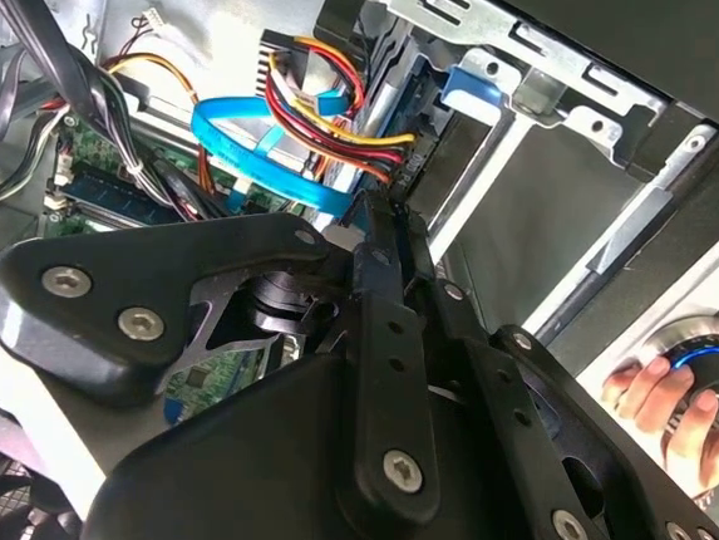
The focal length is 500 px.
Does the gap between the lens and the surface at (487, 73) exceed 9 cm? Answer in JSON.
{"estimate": true}

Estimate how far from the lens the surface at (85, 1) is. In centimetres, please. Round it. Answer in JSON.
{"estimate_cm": 21}

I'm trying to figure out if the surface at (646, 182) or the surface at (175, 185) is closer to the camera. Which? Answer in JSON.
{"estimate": "surface at (646, 182)"}

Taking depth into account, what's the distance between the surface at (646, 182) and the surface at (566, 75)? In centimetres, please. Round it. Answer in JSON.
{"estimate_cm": 4}

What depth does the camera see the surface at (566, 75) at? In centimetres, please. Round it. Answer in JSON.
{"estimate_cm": 12}

